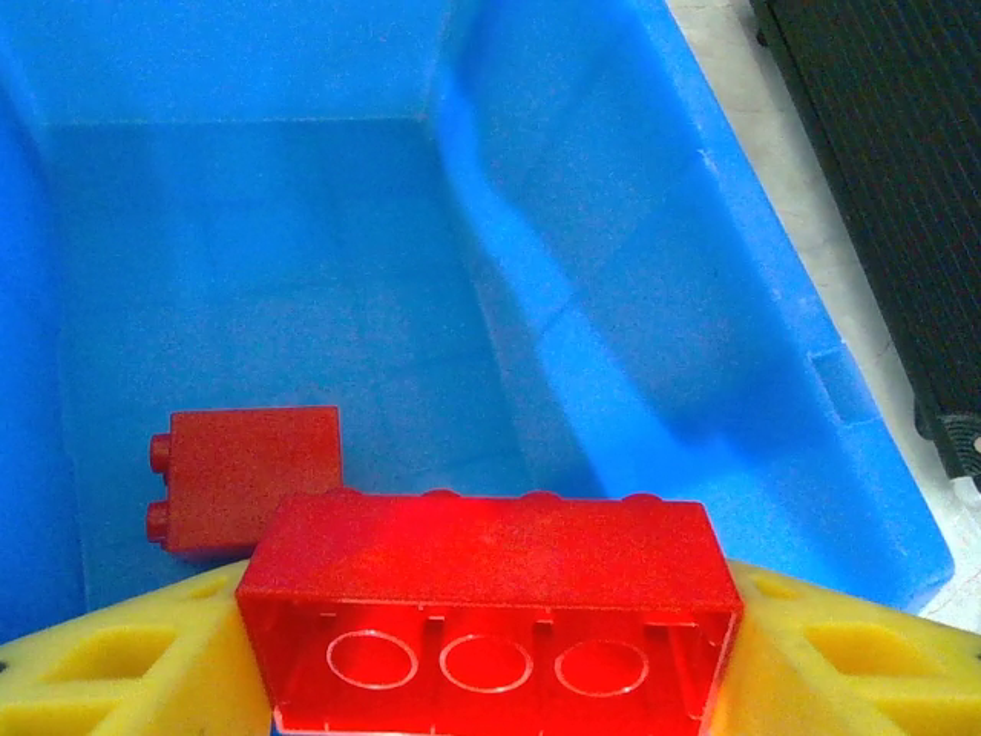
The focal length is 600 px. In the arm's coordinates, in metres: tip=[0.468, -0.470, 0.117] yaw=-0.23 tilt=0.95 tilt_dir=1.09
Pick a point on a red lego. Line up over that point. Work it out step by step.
Red lego: pixel (540, 614)
Spot straight below the gripper: (487, 597)
Gap right in the picture ≈ -0.002 m
Gap up in the picture ≈ -0.005 m
Picture right, in the arm's axes = (cos(yaw), sin(yaw)) = (cos(-0.23), sin(-0.23)) = (0.974, -0.228)
Picture up, in the arm's axes = (-sin(yaw), cos(yaw)) = (0.228, 0.974)
Move = gap right · picture right + gap up · picture up = -0.002 · (0.974, -0.228) + (-0.005) · (0.228, 0.974) = (-0.003, -0.004) m
Target = tip + move = (0.468, -0.470) + (-0.003, -0.004) = (0.465, -0.474) m
Distance to move = √((-0.003)² + (-0.004)²) = 0.005 m
Lined up to begin with (within 0.02 m)? 0.005 < 0.02, so yes
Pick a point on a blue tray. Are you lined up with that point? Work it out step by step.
Blue tray: pixel (479, 226)
Spot straight below the gripper: (487, 597)
Gap right in the picture ≈ 0.019 m
Gap up in the picture ≈ 0.124 m
Picture right, in the arm's axes = (cos(yaw), sin(yaw)) = (cos(-0.23), sin(-0.23)) = (0.974, -0.228)
Picture up, in the arm's axes = (-sin(yaw), cos(yaw)) = (0.228, 0.974)
Move = gap right · picture right + gap up · picture up = 0.019 · (0.974, -0.228) + 0.124 · (0.228, 0.974) = (0.047, 0.116) m
Target = tip + move = (0.468, -0.470) + (0.047, 0.116) = (0.515, -0.354) m
Distance to move = √(0.047² + 0.116²) = 0.125 m
Lined up (within 0.02 m)? 0.125 ≥ 0.02, so no
